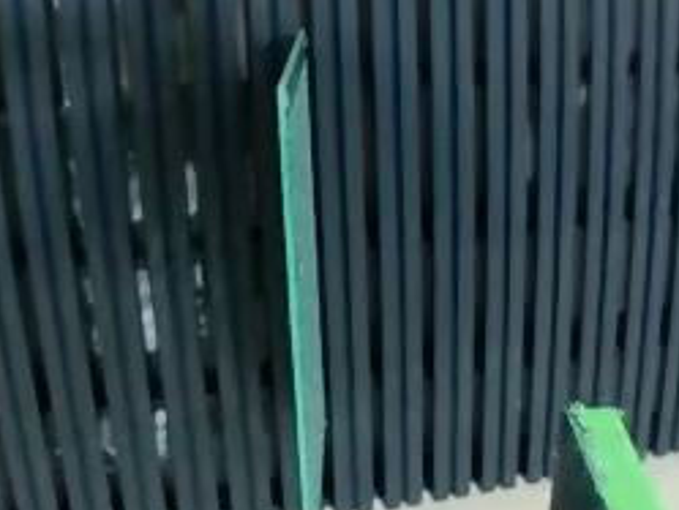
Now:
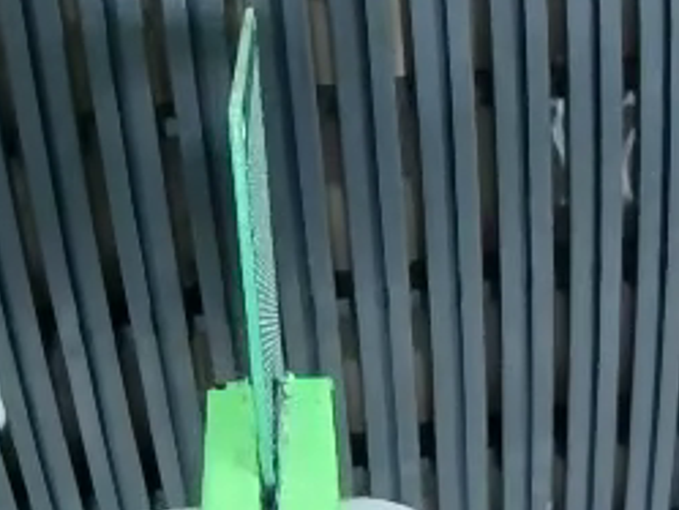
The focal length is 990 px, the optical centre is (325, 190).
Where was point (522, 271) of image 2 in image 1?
[502, 215]
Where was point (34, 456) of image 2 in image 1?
[116, 367]
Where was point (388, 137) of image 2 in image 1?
[410, 108]
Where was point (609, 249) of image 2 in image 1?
[567, 199]
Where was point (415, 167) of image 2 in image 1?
[426, 133]
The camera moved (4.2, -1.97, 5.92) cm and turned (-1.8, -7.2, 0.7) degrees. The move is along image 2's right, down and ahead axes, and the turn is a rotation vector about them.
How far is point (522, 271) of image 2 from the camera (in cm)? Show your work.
Match in image 1: (502, 215)
Lens distortion: small
With the camera's turn undone = (502, 215) rotated by (1.8, 7.2, -0.7) degrees = (634, 181)
Disparity in x = 634 - 522 = 112 px
Pixels from centre = 634 - 325 = 309 px
Depth = (focal length · move right - pixels from centre · move ahead) / disparity = (990 · 4.2 - 309 · 5.92) / 112 = (4158 - 1829.28) / 112 = 2328.72 / 112 = 20.8 cm
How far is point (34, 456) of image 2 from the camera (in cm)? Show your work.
Match in image 1: (116, 367)
Lens distortion: too large to triangulate
Depth ≈ 21.2 cm
